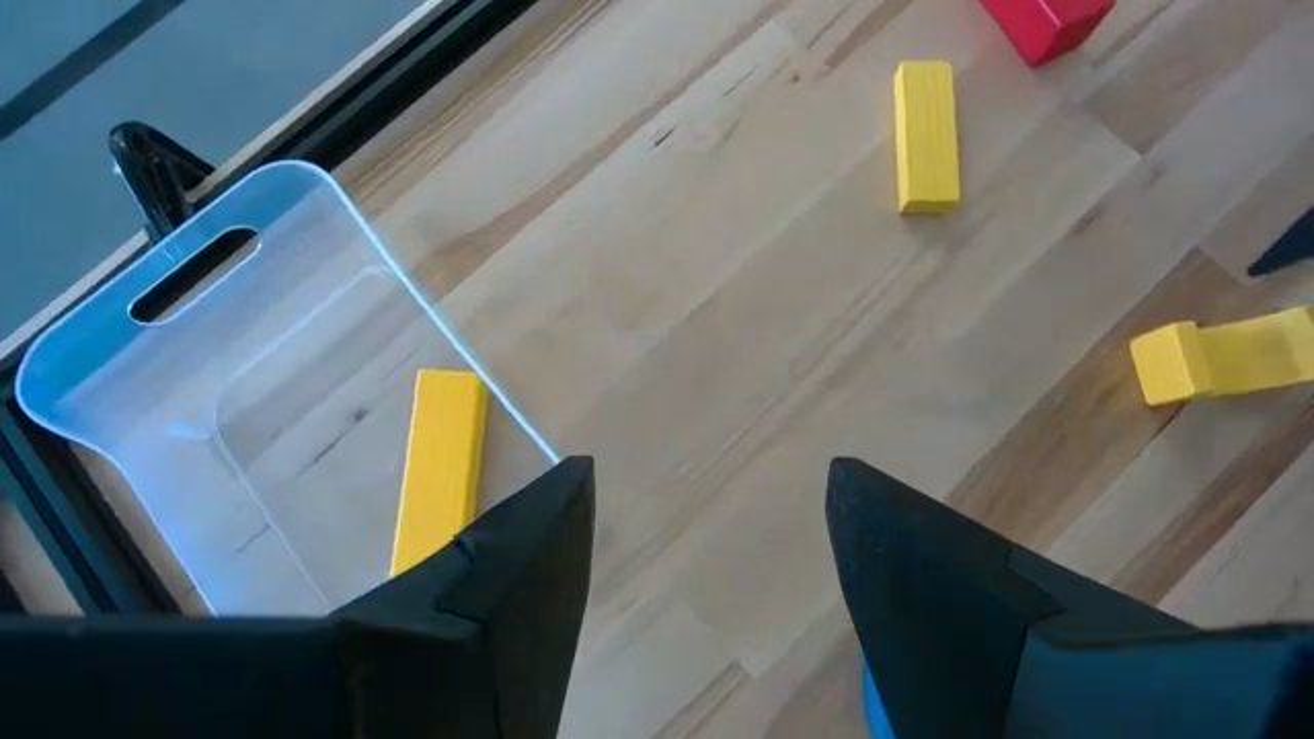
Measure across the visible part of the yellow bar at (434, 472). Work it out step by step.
True size ≈ 3.4 cm
Opposite edges: (402, 469), (482, 478)
Apparent size = sqrt((482 - 402)^2 + (478 - 469)^2) = 81 px
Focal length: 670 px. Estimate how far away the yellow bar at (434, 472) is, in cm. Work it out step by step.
Distance = focal length * true size / apparent size = 670 * 3.4 / 81 = 28.1 cm
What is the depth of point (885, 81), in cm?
33.1
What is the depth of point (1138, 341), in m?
0.288
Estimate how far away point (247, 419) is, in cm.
31.5
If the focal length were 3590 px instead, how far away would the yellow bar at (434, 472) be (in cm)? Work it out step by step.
Distance = focal length * true size / apparent size = 3590 * 3.4 / 81 = 150.7 cm
